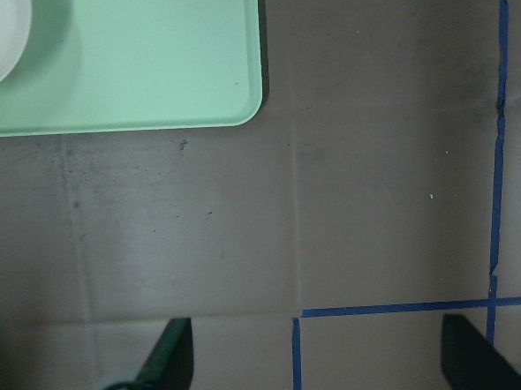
> So is the rectangular mint-green tray at (x=136, y=48) left of the fingers, or right of them?
left
> What forward distance along the approach axis separates the fingertips from the rectangular mint-green tray at (x=136, y=48)? I need it in m. Number only.
0.285
